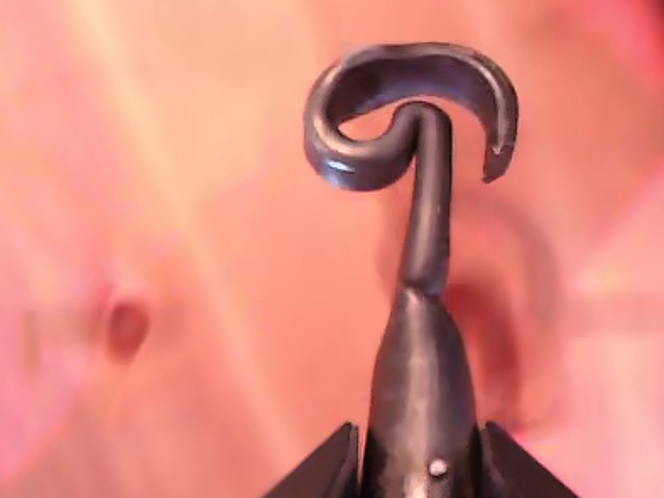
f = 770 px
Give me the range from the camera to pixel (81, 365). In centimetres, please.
It's 21.5 centimetres away.

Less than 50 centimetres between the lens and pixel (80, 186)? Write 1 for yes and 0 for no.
1

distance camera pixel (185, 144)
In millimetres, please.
211 millimetres.

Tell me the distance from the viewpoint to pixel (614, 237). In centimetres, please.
Looks like 20.9 centimetres.

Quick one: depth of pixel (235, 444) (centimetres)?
About 21.5 centimetres.

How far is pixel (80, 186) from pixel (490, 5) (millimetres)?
It comes to 119 millimetres.

